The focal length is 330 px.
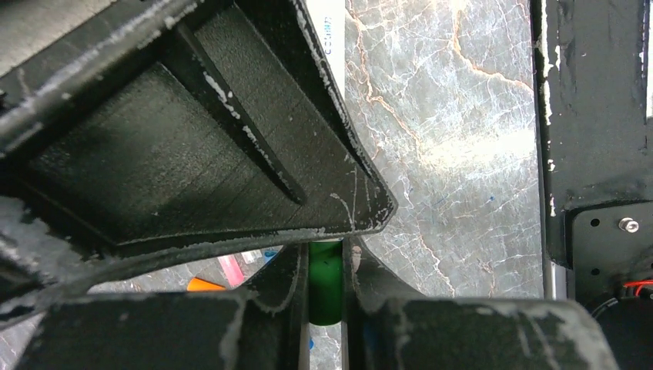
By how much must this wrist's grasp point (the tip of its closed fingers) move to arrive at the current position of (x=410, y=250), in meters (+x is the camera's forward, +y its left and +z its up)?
(0.118, -0.065, -0.033)

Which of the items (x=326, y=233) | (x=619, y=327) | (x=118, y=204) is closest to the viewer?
(x=118, y=204)

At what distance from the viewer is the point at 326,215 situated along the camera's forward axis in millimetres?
91

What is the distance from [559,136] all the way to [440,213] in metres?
0.098

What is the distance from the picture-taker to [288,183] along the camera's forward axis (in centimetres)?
8.1

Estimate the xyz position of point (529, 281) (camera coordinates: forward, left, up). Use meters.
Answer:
(0.264, -0.158, -0.077)

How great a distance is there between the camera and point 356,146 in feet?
0.303

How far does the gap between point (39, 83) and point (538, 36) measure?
10.34 inches

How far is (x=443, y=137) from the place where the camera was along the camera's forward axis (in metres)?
0.241

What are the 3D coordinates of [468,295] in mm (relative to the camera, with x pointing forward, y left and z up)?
(272, -113, -90)

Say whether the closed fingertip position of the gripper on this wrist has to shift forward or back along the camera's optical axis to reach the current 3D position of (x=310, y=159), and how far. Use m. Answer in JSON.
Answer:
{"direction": "back", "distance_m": 0.064}

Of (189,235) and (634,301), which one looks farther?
(634,301)

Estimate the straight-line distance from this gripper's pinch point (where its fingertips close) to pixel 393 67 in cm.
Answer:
13.9

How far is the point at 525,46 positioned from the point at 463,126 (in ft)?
0.209

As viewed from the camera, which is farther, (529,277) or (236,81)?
(529,277)

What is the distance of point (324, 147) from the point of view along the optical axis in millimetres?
88

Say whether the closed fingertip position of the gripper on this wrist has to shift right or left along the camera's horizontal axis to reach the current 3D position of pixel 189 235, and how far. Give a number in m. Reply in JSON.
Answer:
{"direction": "left", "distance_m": 0.028}

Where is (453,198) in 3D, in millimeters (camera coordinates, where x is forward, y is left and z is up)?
(253, -92, -9)

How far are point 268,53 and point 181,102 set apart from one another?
0.022m

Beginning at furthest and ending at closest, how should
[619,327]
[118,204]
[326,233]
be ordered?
[619,327], [326,233], [118,204]

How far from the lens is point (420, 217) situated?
25.9 cm

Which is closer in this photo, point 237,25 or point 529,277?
point 237,25

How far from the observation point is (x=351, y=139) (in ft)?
0.296

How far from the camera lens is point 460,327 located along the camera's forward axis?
0.033 meters

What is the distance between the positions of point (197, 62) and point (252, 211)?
1.36 inches

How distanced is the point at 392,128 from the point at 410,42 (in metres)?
0.060

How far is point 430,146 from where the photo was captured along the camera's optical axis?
244 mm
